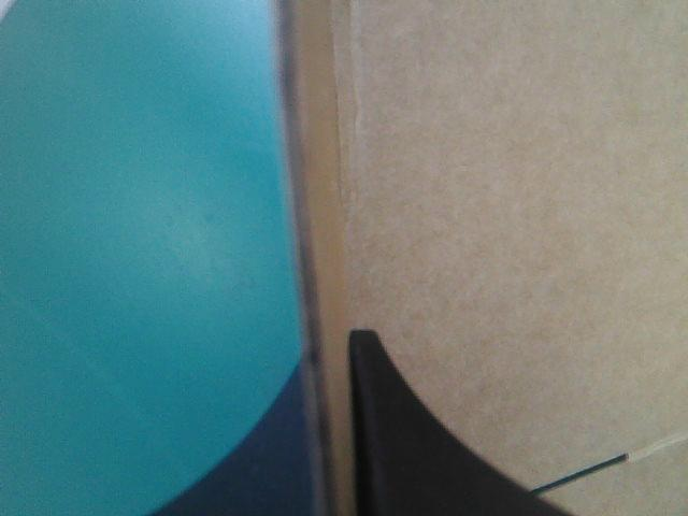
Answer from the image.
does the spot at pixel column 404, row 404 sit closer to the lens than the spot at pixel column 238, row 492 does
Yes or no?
No.
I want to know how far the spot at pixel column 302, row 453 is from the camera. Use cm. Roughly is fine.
7 cm.
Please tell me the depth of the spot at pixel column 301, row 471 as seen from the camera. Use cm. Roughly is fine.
7 cm.
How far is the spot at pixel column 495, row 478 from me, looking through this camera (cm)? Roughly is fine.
7 cm.
